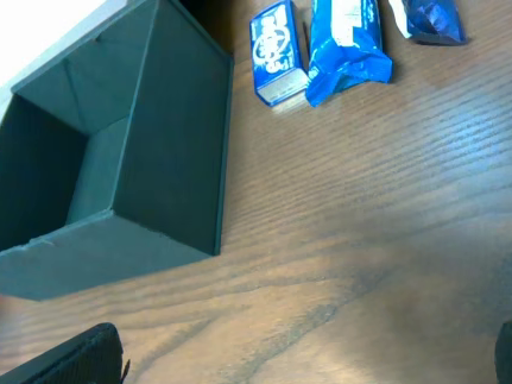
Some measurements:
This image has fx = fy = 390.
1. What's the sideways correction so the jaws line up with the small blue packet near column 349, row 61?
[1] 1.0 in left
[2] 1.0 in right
2
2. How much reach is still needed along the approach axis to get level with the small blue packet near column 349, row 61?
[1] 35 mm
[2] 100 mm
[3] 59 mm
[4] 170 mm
4
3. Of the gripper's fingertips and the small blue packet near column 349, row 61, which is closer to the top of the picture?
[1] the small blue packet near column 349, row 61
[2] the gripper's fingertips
1
